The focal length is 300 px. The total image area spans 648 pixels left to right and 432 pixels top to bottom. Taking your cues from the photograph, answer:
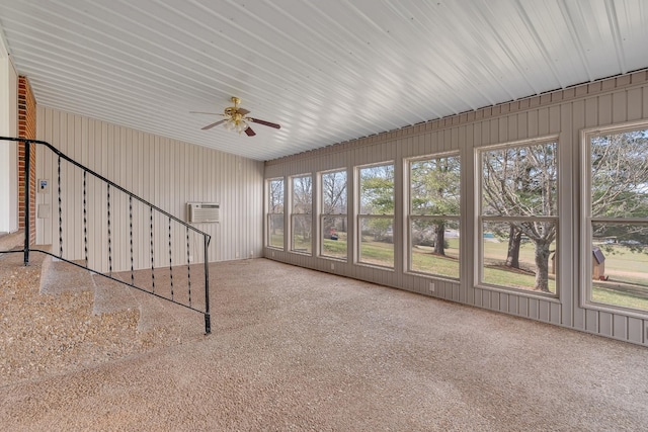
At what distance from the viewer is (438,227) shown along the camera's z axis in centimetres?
459

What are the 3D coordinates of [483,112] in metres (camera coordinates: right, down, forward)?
(2.12, -1.37, 3.98)

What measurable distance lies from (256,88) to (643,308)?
15.5ft

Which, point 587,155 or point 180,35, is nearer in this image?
point 180,35

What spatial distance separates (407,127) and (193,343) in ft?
13.9

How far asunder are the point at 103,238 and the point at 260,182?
12.1 feet

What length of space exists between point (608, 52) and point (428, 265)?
3.17m

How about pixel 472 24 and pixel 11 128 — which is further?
pixel 11 128

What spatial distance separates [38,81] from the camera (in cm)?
399

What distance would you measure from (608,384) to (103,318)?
3.96 m

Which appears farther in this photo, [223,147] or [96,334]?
[223,147]

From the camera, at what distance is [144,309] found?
10.0ft

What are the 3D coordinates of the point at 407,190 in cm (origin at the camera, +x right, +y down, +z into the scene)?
(138, -42, 496)

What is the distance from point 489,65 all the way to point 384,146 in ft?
8.03

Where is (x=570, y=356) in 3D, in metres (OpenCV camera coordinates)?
(2.22, 1.27, 2.70)

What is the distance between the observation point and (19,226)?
12.7 feet

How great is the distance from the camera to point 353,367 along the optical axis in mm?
2492

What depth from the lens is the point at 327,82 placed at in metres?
3.41

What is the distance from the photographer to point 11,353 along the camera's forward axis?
2.11 metres

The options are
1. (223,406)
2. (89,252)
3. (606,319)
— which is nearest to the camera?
(223,406)

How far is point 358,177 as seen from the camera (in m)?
5.88

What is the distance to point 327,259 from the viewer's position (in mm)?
6352

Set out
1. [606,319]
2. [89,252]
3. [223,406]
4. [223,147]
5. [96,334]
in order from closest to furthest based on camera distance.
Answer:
[223,406] → [96,334] → [606,319] → [89,252] → [223,147]
